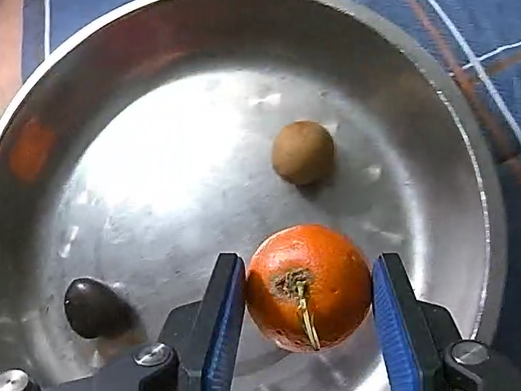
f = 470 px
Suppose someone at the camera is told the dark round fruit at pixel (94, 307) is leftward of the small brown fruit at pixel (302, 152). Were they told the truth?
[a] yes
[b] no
a
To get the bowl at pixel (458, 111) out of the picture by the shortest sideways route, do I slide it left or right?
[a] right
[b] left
a
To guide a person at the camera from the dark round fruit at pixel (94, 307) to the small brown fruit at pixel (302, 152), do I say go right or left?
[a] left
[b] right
b
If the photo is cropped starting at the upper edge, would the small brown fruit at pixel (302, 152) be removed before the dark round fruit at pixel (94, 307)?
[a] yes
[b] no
a
